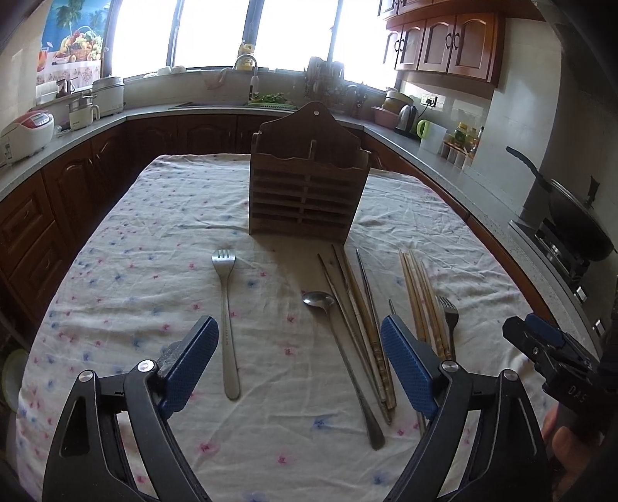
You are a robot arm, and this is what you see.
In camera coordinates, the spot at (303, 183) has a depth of 28.2cm.
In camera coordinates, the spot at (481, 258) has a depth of 38.5cm.
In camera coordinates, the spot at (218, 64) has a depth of 138.6cm.
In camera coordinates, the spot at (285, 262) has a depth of 29.5cm.
